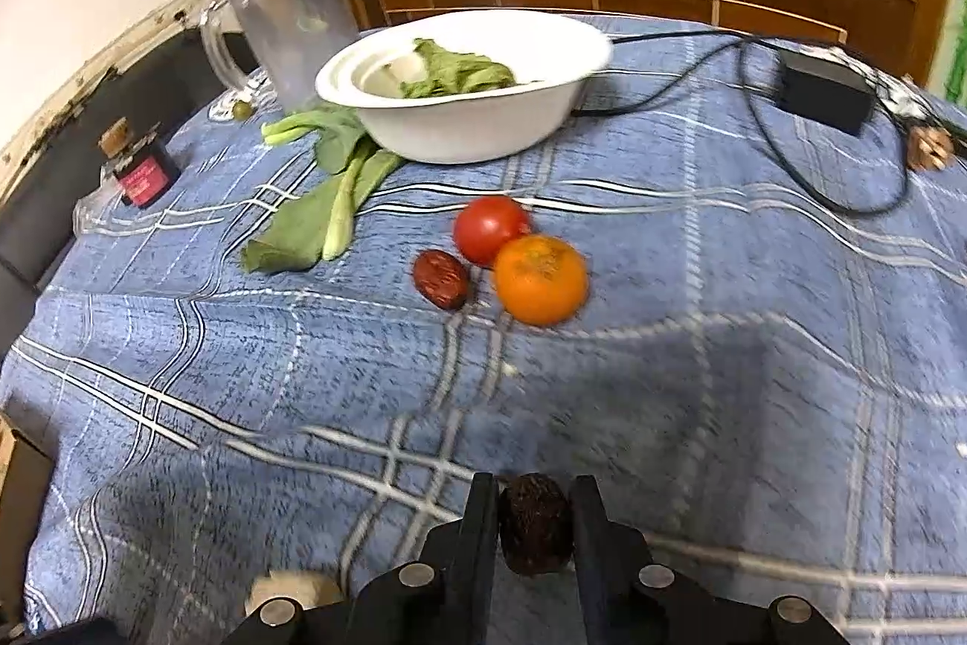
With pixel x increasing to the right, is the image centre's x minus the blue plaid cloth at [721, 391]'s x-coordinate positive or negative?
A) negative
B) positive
A
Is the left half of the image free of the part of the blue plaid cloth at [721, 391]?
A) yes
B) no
A
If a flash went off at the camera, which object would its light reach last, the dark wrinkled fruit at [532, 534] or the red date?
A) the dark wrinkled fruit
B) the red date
B
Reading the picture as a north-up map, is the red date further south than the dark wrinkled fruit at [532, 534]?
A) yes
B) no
B
